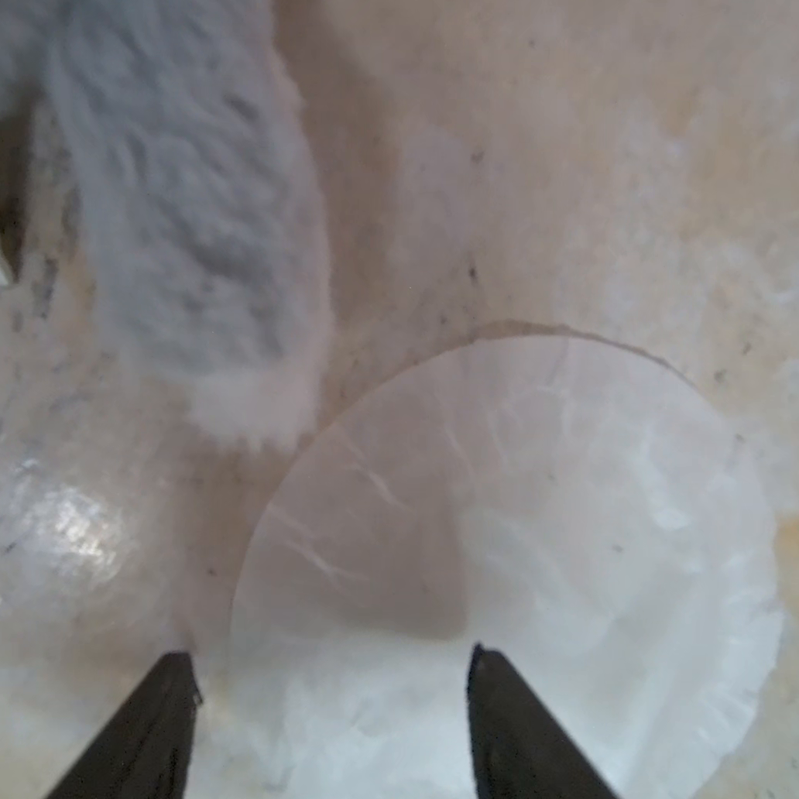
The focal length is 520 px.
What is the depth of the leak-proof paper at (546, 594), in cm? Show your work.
Physical size ≈ 11.6 cm
Edge pixels: (236, 594), (777, 594)
Apparent size = 777 − 236 = 541 px
Depth = focal length × physical size ÷ apparent size = 520 × 11.6 ÷ 541 = 11.1 cm
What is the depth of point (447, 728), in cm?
10.9
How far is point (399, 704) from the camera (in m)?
0.11
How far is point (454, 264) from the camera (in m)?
0.10
